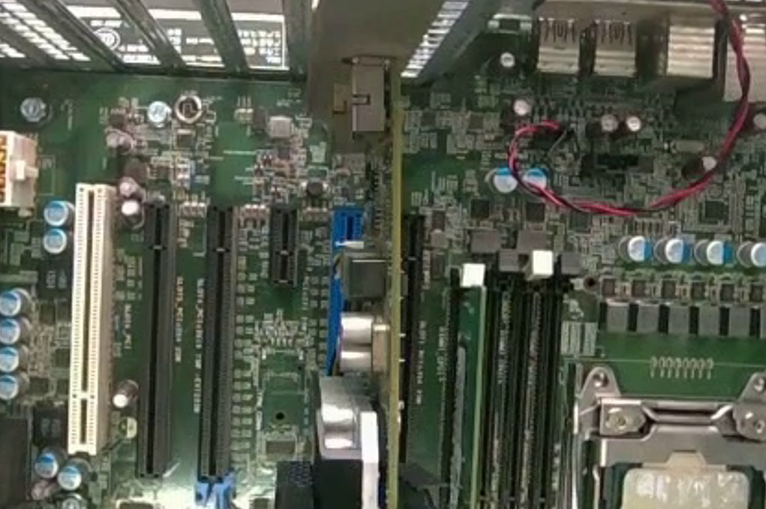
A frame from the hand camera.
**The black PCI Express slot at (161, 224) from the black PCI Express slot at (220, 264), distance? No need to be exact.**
Around 23 mm, point to point.

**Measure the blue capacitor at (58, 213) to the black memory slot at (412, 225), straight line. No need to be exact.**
Around 116 mm.

